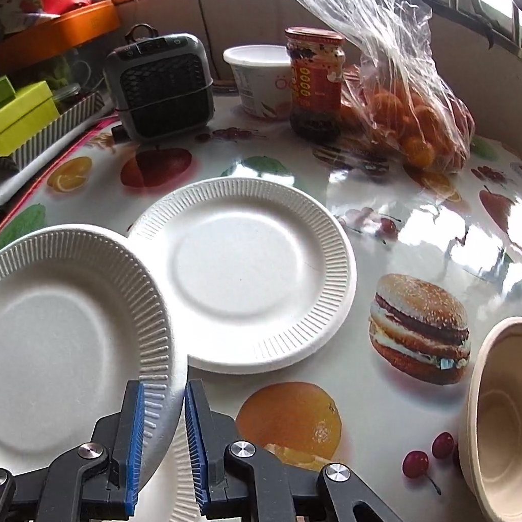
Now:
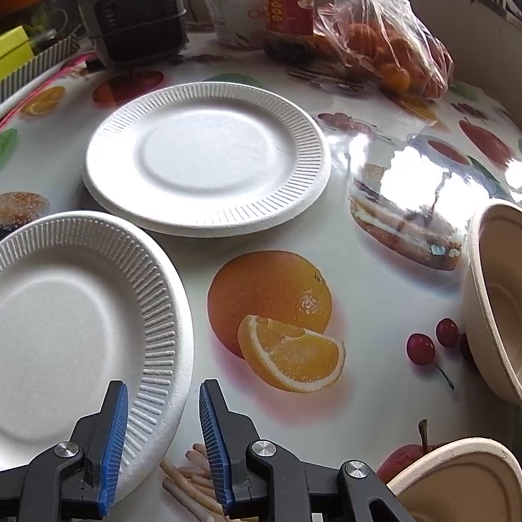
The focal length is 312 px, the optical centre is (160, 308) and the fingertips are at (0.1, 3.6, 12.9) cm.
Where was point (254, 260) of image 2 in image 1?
[277, 391]
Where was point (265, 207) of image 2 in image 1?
[291, 340]
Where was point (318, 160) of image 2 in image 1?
[344, 280]
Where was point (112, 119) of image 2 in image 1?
[143, 221]
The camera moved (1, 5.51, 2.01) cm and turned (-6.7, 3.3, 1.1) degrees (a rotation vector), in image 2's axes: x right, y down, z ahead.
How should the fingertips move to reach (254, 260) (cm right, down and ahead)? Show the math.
In image 1: (277, 391)
Lens distortion: too large to triangulate
Depth by eye ≈ 16.5 cm
Right of the camera ≈ 5.2 cm
Down from the camera ≈ -2.6 cm
Offset = (right, down, depth) - fingertips = (5.2, -2.6, 16.5) - (0.1, 3.6, 12.9) = (5.1, -6.2, 3.6) cm
Would the fingertips close on that exact spot? no
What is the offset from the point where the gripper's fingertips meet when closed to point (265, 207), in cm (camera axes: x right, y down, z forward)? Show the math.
In image 1: (291, 340)
Lens distortion: too large to triangulate
Depth by eye ≈ 16.6 cm
Right of the camera ≈ 6.1 cm
Down from the camera ≈ -5.8 cm
Offset = (right, down, depth) - fingertips = (6.1, -5.8, 16.6) - (0.1, 3.6, 12.9) = (6.0, -9.4, 3.7) cm
Would the fingertips close on that exact spot? no
